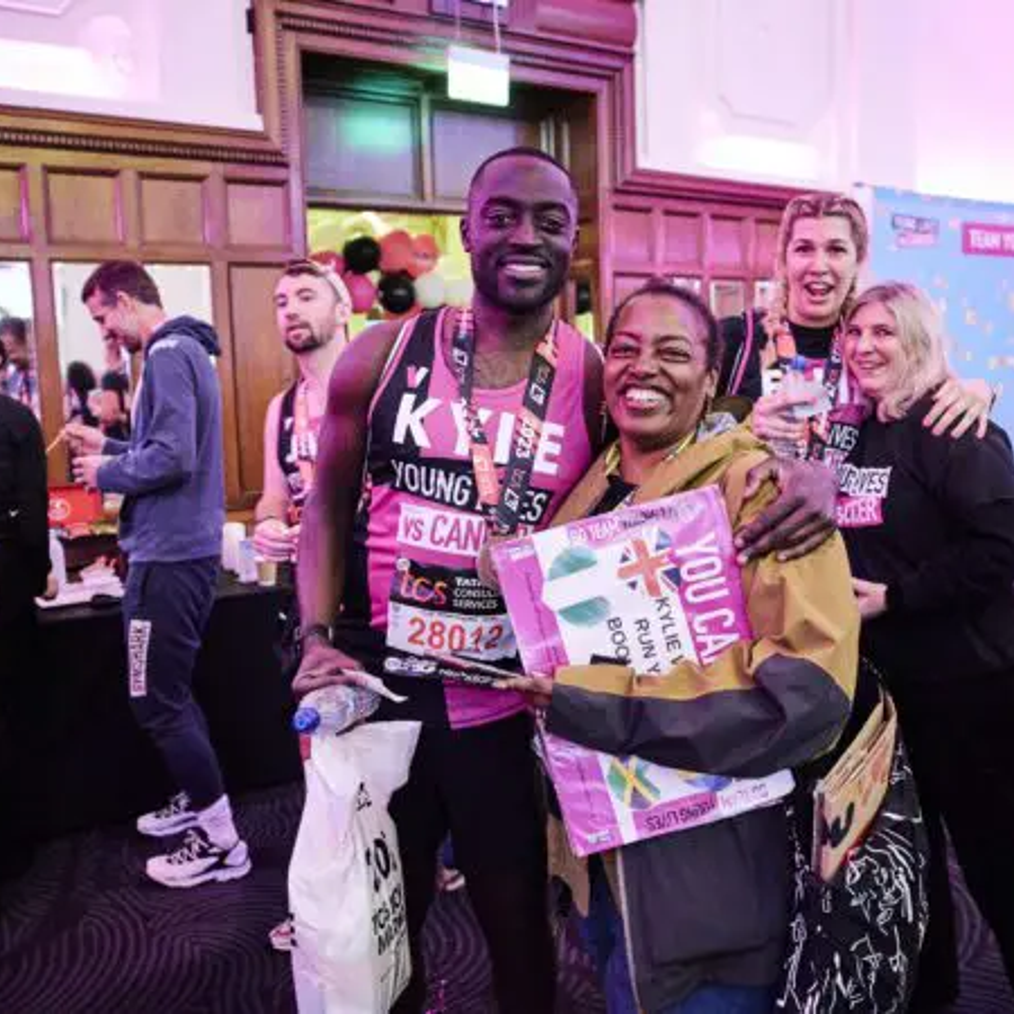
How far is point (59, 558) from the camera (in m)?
3.619
